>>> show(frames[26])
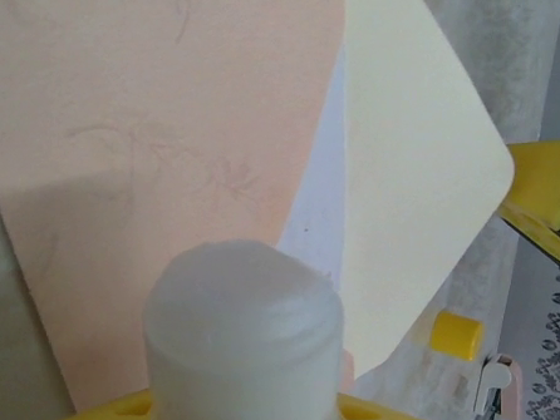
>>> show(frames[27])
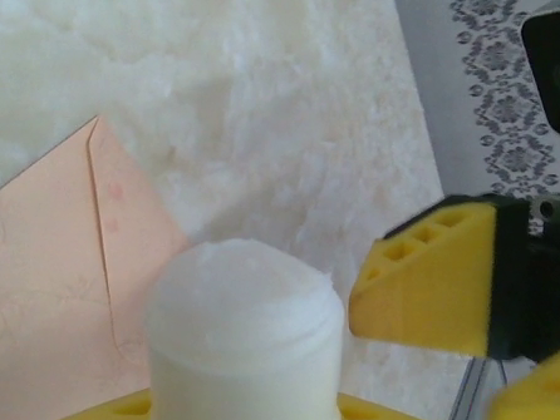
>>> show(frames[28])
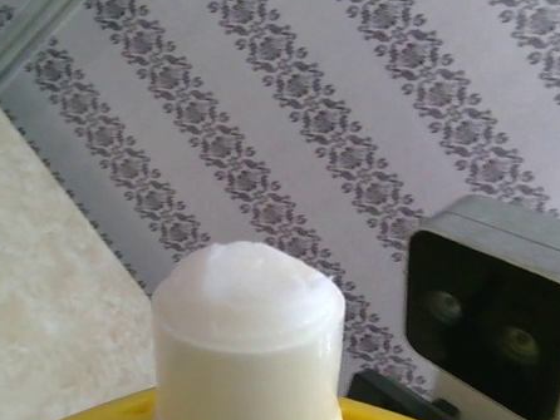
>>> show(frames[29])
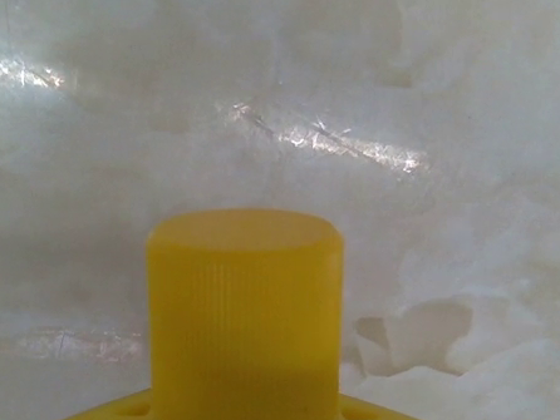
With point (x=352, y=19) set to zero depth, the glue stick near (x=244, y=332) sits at -6.4 centimeters.
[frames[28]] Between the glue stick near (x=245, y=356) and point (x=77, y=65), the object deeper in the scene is point (x=77, y=65).
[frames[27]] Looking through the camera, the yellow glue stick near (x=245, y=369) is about 4.8 centimeters away.
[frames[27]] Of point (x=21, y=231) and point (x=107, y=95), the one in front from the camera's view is point (x=21, y=231).
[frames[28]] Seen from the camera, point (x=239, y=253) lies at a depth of 6.3 centimeters.
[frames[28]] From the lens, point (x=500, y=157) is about 64.9 centimeters away.
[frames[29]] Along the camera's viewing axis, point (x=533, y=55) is 13.5 centimeters out.
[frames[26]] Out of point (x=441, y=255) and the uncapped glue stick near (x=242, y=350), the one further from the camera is point (x=441, y=255).
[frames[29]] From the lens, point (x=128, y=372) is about 12.6 centimeters away.
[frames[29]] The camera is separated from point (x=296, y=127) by 12.1 centimeters.
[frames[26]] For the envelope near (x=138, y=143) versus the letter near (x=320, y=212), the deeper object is the letter.
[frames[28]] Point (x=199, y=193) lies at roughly 71.8 centimeters from the camera.
